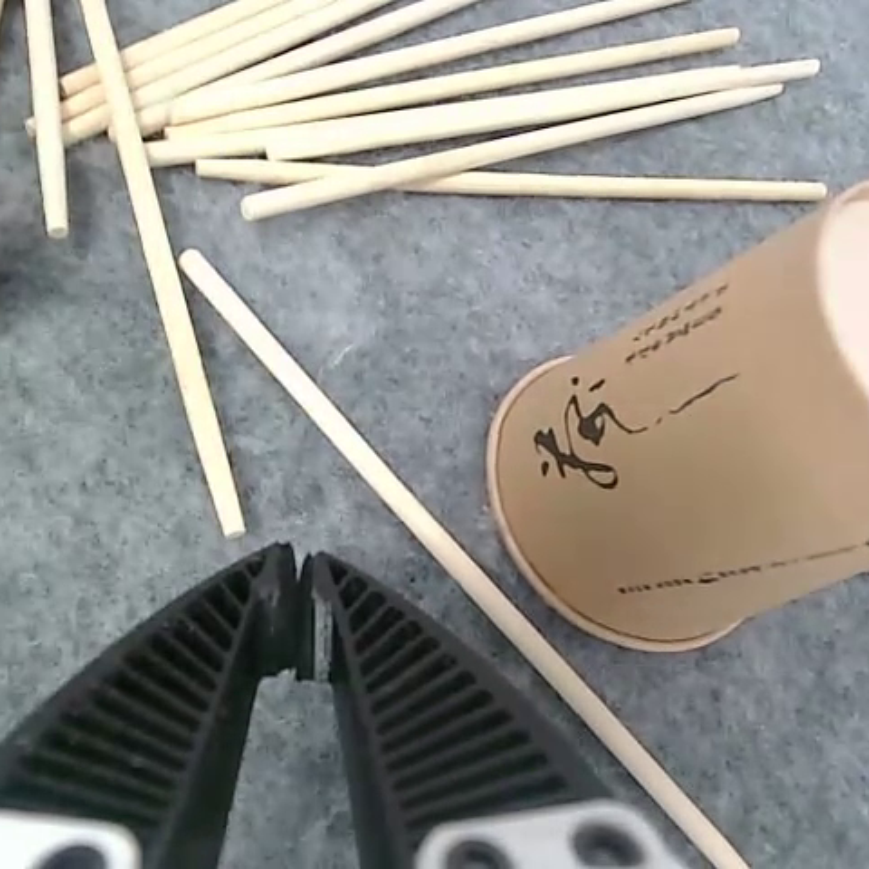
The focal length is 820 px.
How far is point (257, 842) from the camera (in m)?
0.151
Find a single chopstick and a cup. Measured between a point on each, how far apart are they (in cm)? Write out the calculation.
Single chopstick: at (364, 453), depth ≈ 17.6 cm
Cup: at (725, 453), depth ≈ 12.7 cm
Offset across the image ≈ 5.3 cm
Depth offset = 17.6 - 12.7 = 4.9 cm
Total distance = sqrt(offset across the image^2 + depth offset^2) = sqrt(5.3^2 + 4.9^2) = 7.2 cm
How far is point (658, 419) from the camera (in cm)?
13.7
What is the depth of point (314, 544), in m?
0.171
